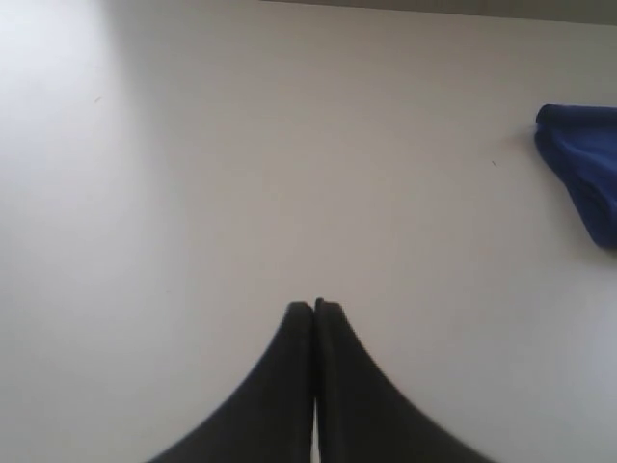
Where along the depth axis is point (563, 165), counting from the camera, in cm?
The distance from the camera to point (563, 165) is 38.9 cm.
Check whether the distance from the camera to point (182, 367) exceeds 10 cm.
yes
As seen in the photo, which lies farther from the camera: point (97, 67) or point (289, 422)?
Out of point (97, 67) and point (289, 422), the one further from the camera is point (97, 67).
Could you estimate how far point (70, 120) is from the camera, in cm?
From the viewpoint of this photo, point (70, 120) is 42.2 cm away.
